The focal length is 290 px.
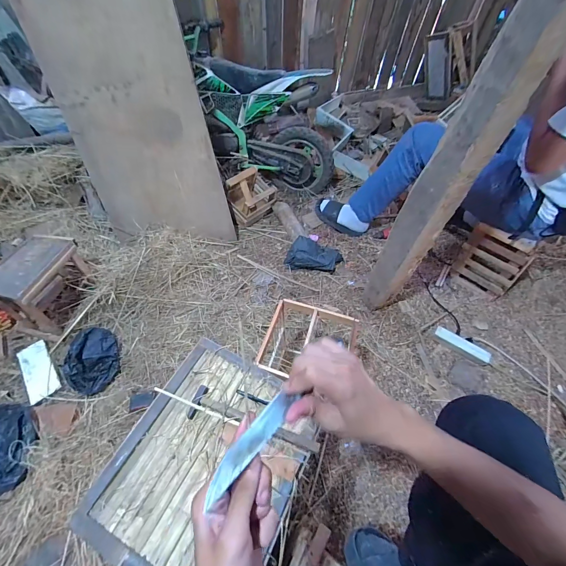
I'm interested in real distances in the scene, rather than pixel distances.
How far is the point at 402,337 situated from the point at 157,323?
3.064 ft

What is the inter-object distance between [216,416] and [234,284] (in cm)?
72.4

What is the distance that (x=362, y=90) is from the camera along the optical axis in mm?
2195

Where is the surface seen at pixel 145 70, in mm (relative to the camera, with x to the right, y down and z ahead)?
(-500, -772, 1069)

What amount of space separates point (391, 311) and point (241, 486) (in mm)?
982

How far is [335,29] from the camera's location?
1.801m

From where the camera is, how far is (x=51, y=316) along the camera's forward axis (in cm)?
116.4

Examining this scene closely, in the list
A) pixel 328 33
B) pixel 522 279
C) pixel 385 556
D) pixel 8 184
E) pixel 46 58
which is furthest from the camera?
pixel 328 33

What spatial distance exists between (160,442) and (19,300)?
68.8 centimetres

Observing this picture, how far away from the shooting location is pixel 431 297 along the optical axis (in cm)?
117.4

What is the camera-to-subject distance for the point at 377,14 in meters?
1.860

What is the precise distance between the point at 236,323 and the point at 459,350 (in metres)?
0.796

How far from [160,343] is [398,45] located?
7.971 feet

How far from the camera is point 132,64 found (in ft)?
3.437

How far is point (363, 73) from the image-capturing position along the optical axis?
2.107 meters

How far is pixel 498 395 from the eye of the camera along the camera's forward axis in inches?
37.30

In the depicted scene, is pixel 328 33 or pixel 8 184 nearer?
pixel 8 184

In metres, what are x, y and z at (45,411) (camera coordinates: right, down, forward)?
(-0.754, 0.408, 0.936)

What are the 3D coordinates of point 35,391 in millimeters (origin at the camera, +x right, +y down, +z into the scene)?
(-827, 362, 983)

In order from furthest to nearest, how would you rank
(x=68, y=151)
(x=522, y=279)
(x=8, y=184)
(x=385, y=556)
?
(x=68, y=151) → (x=8, y=184) → (x=522, y=279) → (x=385, y=556)

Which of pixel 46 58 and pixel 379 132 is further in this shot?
pixel 379 132

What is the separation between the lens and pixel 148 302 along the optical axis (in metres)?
1.187

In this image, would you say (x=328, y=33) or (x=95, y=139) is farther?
(x=328, y=33)
